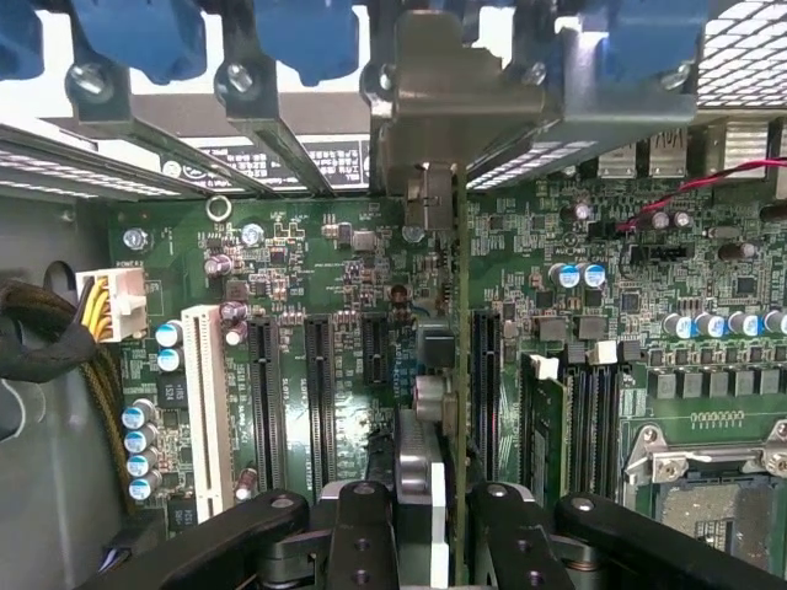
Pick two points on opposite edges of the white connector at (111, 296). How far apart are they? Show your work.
True size ≈ 2.3 cm
Edges: (109, 269), (116, 342)
Apparent size = sqrt((116 - 109)^2 + (342 - 269)^2) = 73 px
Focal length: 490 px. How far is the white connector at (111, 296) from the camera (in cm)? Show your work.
Distance = focal length * true size / apparent size = 490 * 2.3 / 73 = 15.4 cm
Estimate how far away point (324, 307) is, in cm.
17.9
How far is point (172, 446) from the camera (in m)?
0.182
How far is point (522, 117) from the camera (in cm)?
7.2
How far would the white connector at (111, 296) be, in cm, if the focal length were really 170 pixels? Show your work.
Distance = focal length * true size / apparent size = 170 * 2.3 / 73 = 5.4 cm
